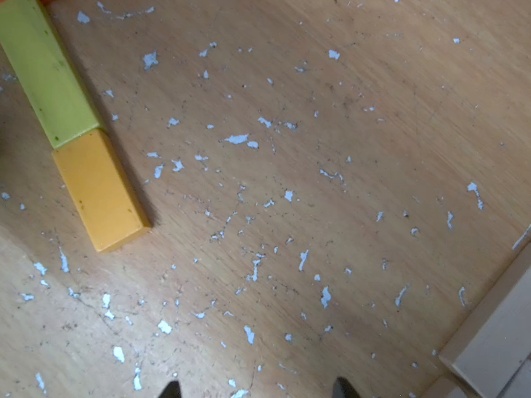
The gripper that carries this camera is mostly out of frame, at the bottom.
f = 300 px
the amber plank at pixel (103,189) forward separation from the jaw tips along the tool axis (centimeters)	9.5
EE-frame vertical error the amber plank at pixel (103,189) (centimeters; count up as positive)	+2.9
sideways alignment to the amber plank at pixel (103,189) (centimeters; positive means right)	-8.2
